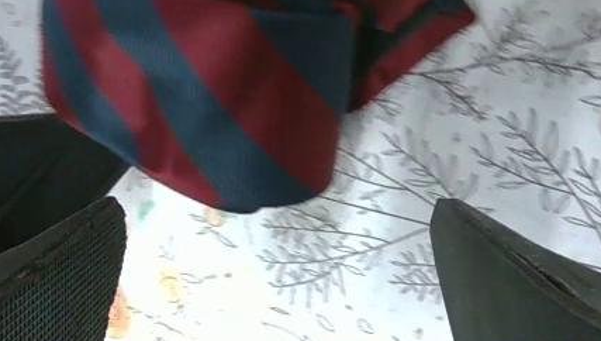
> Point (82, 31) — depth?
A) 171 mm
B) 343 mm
A
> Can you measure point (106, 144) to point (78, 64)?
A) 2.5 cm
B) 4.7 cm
A
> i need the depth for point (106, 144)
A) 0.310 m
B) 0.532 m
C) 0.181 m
C
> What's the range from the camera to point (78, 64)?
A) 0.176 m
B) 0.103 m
A
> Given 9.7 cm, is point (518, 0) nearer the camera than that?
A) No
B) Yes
A
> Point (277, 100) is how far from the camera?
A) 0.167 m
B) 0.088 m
A
